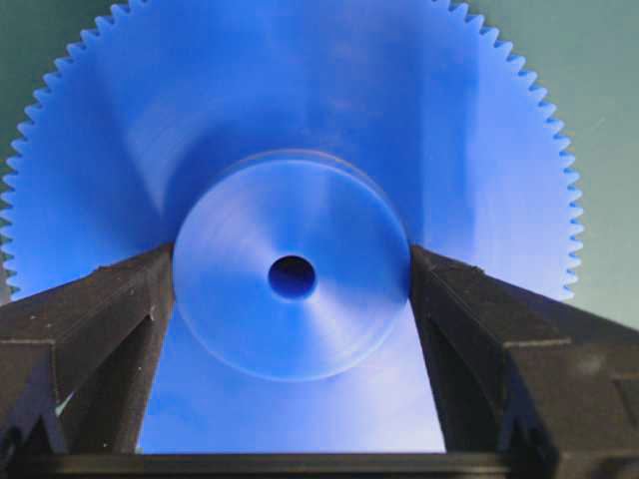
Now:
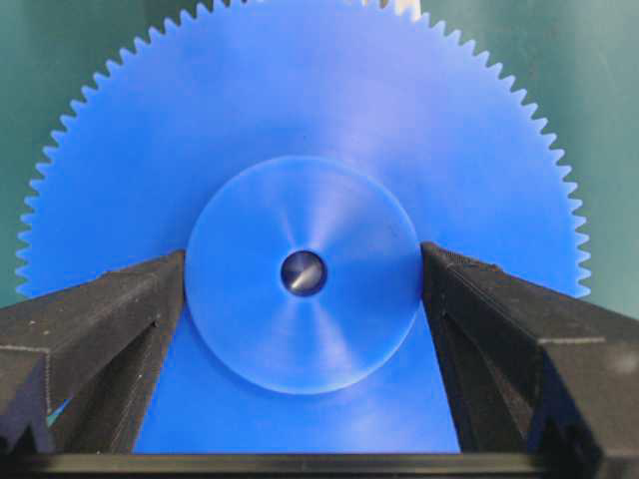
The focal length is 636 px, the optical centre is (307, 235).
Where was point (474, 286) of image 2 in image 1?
on the gripper
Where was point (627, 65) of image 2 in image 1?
out of view
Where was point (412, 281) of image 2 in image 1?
moved
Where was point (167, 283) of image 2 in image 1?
moved
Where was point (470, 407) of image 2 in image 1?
on the gripper
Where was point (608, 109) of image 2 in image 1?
out of view
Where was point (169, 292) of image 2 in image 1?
moved
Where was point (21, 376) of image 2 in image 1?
on the gripper
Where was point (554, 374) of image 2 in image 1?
on the gripper
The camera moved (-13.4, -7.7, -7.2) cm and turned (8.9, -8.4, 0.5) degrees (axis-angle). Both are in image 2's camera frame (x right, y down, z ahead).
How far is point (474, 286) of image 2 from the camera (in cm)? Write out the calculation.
Same point in image 1: it moves with the camera, so can't triangulate
Depth: about 12.5 cm
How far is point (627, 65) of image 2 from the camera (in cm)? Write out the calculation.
Same point in image 1: out of view, so can't triangulate
Depth: about 22.1 cm
